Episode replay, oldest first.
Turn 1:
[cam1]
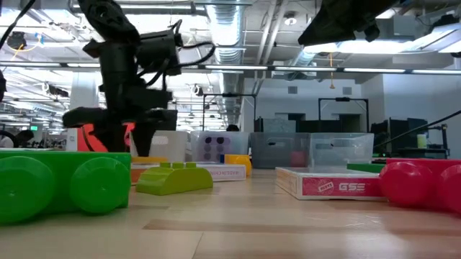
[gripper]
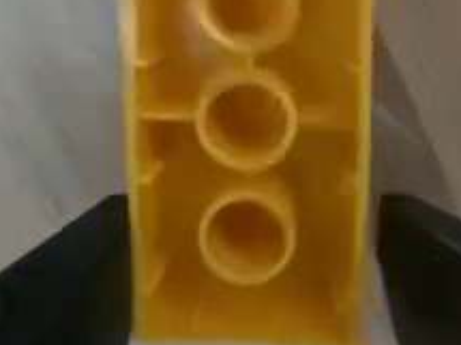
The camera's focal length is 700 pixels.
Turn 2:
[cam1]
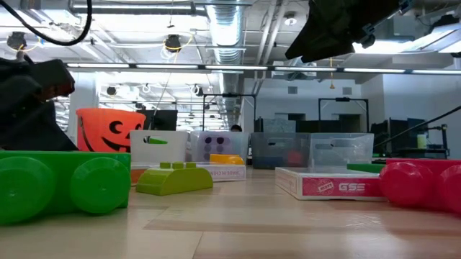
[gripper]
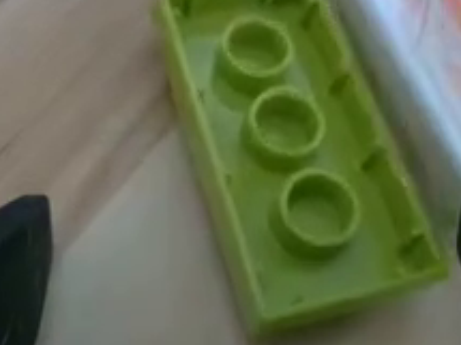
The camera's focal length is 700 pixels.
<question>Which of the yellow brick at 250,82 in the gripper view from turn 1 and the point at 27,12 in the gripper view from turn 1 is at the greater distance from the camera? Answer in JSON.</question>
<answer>{"answer": "point at 27,12 in the gripper view from turn 1"}</answer>
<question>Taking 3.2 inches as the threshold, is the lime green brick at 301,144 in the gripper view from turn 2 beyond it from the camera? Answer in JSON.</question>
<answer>{"answer": true}</answer>
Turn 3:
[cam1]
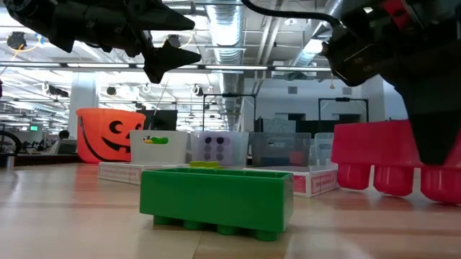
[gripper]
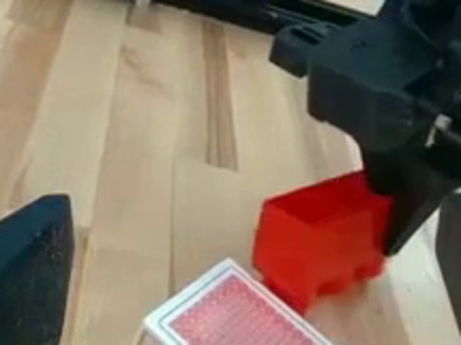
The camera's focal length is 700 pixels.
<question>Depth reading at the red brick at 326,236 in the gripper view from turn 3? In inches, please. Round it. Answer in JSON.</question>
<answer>{"answer_in": 14}</answer>
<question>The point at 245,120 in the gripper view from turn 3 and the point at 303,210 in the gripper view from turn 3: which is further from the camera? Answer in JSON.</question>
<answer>{"answer": "point at 245,120 in the gripper view from turn 3"}</answer>
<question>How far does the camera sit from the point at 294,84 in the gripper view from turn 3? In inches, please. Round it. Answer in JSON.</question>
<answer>{"answer_in": 22}</answer>
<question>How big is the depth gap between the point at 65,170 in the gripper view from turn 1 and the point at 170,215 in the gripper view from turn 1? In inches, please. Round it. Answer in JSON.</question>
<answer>{"answer_in": 1}</answer>
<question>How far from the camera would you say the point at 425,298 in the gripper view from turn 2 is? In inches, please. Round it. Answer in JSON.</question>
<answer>{"answer_in": 5}</answer>
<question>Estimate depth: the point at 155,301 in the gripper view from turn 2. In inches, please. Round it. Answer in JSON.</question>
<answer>{"answer_in": 4}</answer>
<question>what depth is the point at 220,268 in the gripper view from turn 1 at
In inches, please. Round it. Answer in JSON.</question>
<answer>{"answer_in": 4}</answer>
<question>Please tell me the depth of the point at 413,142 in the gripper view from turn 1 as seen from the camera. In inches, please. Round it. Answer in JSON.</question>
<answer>{"answer_in": 4}</answer>
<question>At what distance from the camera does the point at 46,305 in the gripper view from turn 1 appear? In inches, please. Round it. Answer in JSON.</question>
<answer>{"answer_in": 3}</answer>
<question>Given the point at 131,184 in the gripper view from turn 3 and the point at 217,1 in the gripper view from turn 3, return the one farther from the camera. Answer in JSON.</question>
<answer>{"answer": "point at 217,1 in the gripper view from turn 3"}</answer>
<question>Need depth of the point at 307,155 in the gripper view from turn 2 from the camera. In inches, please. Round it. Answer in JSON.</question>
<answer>{"answer_in": 5}</answer>
